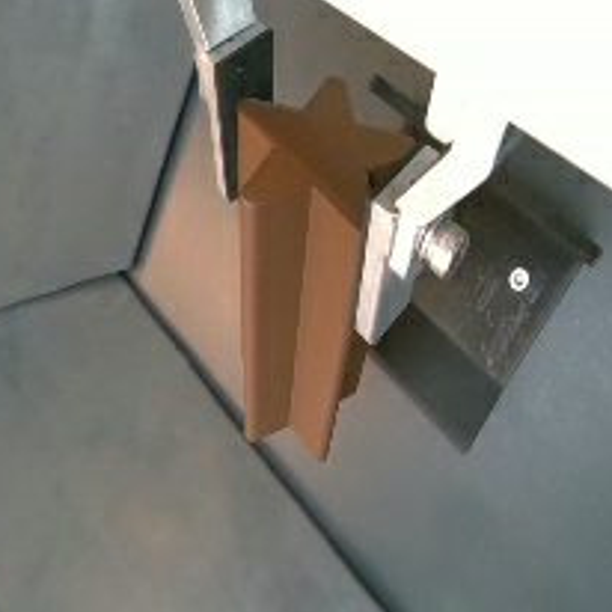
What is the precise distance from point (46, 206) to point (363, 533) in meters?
0.332

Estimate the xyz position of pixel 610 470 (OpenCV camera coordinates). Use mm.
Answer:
(171, 70, 264)

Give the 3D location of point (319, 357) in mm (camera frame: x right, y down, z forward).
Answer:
(4, 12, 147)

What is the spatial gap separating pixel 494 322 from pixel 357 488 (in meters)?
0.133

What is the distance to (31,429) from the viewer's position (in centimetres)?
37.5

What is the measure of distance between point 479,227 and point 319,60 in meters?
0.140

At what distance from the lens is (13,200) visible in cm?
38.4

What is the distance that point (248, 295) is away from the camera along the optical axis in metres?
0.133

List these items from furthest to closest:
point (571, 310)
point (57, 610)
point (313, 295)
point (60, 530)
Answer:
1. point (60, 530)
2. point (57, 610)
3. point (571, 310)
4. point (313, 295)

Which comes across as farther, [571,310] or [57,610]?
[57,610]

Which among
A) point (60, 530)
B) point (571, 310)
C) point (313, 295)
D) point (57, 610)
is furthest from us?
point (60, 530)

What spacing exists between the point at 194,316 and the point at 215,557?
5.90 inches

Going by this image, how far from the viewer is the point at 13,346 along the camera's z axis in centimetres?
40.4

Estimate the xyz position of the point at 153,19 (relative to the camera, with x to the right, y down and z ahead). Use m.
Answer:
(-0.116, -0.163, 0.350)

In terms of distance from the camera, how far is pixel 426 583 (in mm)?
320

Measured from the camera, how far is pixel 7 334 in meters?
0.409

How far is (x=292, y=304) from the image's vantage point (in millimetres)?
143

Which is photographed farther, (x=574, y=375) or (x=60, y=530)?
(x=60, y=530)

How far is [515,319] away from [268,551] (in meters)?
0.210

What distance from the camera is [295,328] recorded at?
0.492ft

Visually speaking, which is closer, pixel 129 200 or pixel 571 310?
pixel 571 310

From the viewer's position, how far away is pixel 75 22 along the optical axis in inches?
13.48

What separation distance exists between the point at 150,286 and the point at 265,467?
0.167 meters
